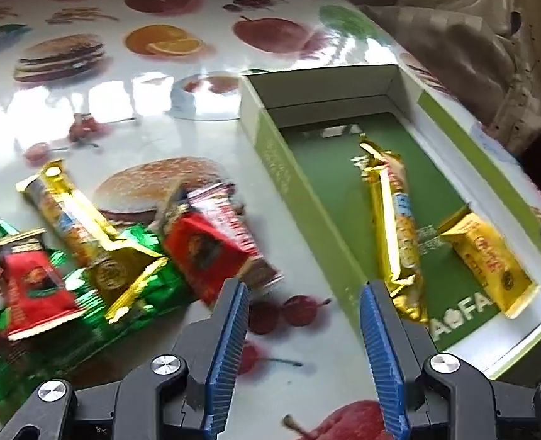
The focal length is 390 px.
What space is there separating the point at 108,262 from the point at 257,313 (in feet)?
0.264

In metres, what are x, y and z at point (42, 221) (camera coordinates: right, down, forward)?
(-0.141, 0.003, 0.209)

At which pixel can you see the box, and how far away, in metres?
(277, 155), 0.233 metres

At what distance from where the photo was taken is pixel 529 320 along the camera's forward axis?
8.25 inches

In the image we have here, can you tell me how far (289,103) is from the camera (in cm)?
29.2

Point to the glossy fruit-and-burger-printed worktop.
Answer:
(151, 96)

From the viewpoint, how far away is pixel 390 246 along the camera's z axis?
0.211m

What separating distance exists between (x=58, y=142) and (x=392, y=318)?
0.252m

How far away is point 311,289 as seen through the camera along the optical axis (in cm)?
21.2

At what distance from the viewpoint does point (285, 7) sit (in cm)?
42.4

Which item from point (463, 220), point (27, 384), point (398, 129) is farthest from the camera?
point (398, 129)

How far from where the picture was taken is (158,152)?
25.5 centimetres

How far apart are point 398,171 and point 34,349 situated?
0.769 feet

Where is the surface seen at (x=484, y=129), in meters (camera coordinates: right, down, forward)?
(0.208, -0.086, 0.330)

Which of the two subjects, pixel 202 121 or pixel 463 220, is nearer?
pixel 463 220

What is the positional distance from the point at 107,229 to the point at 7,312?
6.5 cm

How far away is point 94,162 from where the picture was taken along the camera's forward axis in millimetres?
241

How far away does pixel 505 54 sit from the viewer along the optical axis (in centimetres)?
54.5

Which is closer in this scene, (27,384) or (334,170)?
(27,384)
